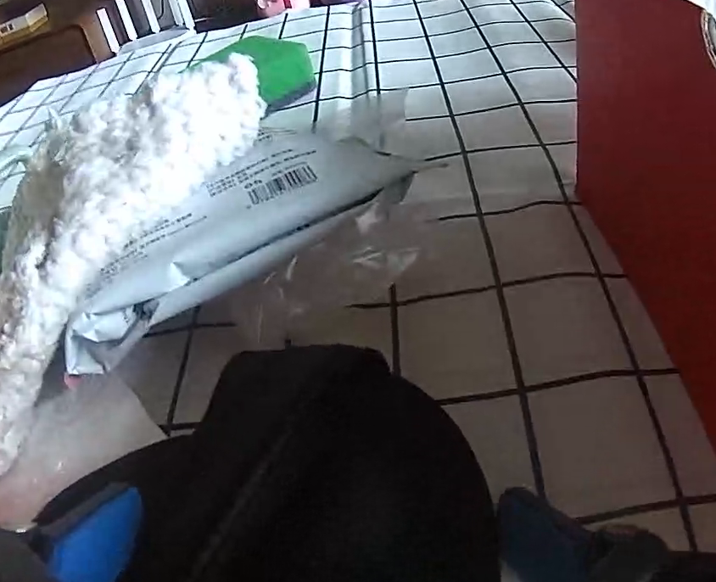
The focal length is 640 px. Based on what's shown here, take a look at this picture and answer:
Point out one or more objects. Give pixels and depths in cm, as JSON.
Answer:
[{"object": "wipes pack", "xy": [269, 204], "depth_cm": 19.2}, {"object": "sponge", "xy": [276, 70], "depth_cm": 34.7}, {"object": "white fluffy cloth", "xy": [116, 178], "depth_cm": 18.6}]

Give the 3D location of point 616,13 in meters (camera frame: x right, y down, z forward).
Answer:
(0.077, -0.083, 0.164)

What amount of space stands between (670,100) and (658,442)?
92 mm

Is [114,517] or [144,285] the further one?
[144,285]

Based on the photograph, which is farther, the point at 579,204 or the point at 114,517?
the point at 579,204

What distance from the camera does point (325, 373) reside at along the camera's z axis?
15.3cm

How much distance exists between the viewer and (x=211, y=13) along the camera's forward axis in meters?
1.680

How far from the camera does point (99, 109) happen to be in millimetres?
201

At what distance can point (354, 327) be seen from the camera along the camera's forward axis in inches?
8.45

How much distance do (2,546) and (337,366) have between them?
9.1 cm

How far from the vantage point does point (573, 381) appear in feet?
0.596

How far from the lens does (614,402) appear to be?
172mm

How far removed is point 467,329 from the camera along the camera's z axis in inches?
8.07

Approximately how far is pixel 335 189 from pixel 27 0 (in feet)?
5.761

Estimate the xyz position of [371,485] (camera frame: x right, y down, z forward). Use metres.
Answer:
(0.003, 0.045, 0.142)

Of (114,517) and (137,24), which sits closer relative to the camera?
(114,517)

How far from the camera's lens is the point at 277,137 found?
220 millimetres

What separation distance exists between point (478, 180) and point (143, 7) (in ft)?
5.395
